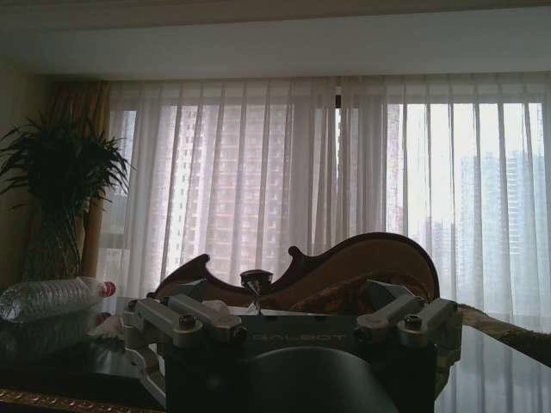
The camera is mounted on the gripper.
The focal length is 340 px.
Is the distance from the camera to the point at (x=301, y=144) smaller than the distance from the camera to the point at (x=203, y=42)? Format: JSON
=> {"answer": false}
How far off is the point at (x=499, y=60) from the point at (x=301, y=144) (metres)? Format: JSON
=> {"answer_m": 1.42}
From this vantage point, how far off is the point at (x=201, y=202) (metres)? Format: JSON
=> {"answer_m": 2.70}
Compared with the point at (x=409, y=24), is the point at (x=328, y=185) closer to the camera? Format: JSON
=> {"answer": false}
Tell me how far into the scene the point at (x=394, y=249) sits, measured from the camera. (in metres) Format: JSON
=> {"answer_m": 1.85}
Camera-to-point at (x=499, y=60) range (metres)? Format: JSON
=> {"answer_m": 2.19}
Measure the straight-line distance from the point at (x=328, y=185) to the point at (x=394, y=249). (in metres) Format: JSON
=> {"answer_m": 0.87}
